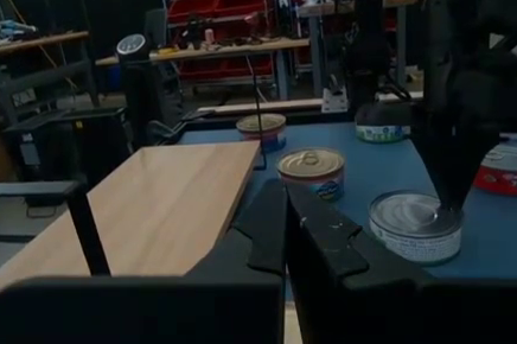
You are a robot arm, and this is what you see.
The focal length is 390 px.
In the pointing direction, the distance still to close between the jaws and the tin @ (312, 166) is 33 centimeters.
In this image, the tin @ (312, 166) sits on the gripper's right.
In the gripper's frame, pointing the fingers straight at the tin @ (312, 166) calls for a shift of 6 centimeters right and 14 centimeters down.
